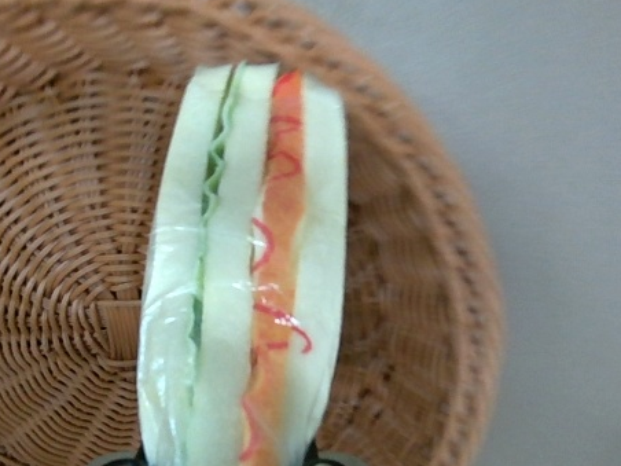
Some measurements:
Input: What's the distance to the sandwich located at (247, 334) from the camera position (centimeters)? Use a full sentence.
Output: Relative to the camera, the sandwich located at (247, 334) sits at a depth of 12.7 centimeters.
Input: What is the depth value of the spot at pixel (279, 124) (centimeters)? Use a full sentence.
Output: The spot at pixel (279, 124) appears at a camera distance of 15.0 centimeters.
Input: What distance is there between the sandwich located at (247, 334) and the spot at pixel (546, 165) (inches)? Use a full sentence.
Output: The segment joining the sandwich located at (247, 334) and the spot at pixel (546, 165) has a length of 6.6 inches.
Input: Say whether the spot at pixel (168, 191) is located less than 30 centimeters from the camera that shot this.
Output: Yep
